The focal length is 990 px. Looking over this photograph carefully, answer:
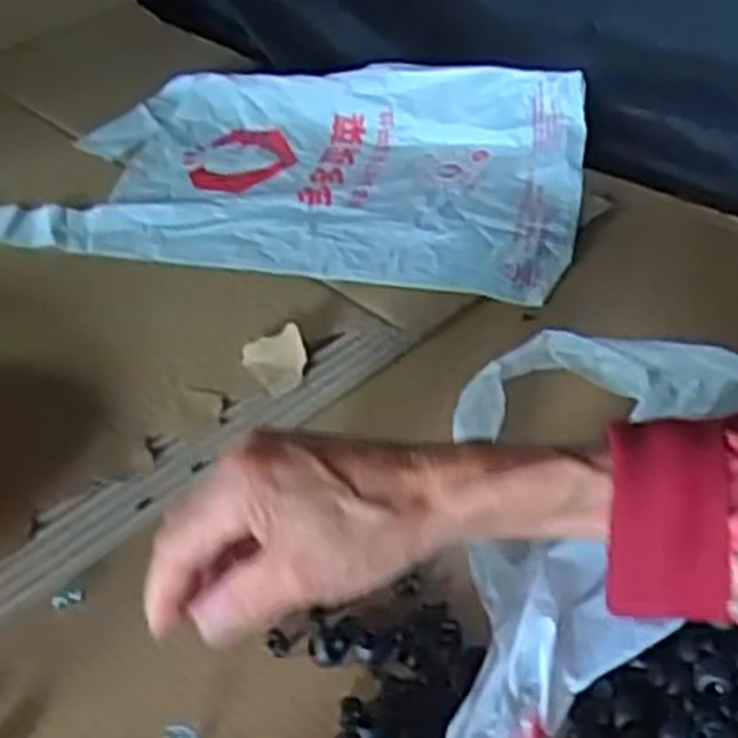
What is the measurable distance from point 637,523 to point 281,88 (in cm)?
54.7

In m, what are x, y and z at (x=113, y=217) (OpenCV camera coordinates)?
(-0.183, -0.109, 0.694)

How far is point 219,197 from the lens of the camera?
0.714m

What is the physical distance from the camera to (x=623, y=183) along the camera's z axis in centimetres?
70.5

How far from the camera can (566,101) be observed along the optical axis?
0.715 m

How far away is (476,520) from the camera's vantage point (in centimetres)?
35.4

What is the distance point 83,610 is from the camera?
0.458 meters

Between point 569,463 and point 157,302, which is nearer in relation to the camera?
point 569,463

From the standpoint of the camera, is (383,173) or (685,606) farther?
(383,173)

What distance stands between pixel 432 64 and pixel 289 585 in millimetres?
508

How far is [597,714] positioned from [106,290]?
0.417 metres

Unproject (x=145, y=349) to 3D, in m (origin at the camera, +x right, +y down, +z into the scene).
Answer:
(-0.135, -0.012, 0.593)

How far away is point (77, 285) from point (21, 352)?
0.078 m

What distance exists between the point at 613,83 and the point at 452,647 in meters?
0.439

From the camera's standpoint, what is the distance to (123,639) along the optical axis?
44.7 centimetres

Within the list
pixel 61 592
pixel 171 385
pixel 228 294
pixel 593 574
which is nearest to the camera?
pixel 593 574

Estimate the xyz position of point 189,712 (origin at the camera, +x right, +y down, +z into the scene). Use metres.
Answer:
(-0.075, 0.142, 0.417)

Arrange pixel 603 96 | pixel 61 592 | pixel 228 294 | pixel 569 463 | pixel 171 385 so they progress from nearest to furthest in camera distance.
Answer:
pixel 569 463
pixel 61 592
pixel 171 385
pixel 228 294
pixel 603 96

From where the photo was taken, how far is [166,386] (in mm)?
561

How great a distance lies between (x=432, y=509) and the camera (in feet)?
1.153

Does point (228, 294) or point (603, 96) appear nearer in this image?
point (228, 294)

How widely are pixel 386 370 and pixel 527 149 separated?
0.242m

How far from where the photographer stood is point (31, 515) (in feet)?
1.616
